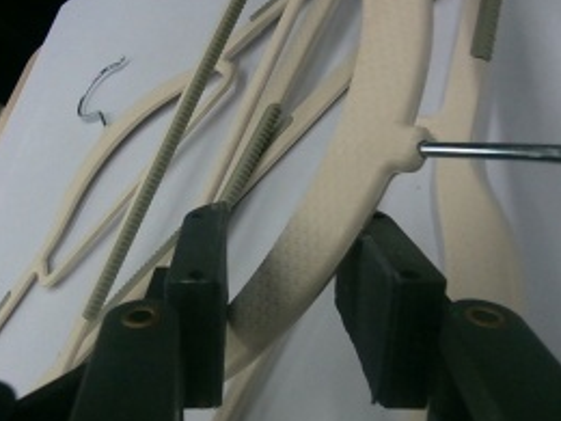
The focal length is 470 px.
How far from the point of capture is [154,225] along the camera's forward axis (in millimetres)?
218

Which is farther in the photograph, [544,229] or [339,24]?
[339,24]

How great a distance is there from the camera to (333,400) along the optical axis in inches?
5.27

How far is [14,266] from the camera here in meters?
0.280

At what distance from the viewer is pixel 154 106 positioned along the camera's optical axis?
0.861 feet

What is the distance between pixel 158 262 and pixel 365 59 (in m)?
0.140

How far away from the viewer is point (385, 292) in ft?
0.250

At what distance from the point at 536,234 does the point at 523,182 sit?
16 millimetres

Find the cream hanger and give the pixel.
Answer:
(361, 167)

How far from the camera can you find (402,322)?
7.4 centimetres

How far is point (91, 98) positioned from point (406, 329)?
12.58 inches

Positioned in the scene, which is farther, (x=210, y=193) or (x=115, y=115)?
(x=115, y=115)

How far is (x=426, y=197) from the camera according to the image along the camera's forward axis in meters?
0.150

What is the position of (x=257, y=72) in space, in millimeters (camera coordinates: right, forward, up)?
(-11, 225, 67)

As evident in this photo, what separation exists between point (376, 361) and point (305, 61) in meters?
0.160

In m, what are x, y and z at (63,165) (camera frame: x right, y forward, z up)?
(-0.148, 0.307, 0.031)

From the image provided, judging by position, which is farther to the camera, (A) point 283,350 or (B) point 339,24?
(B) point 339,24

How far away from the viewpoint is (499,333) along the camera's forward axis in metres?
0.069
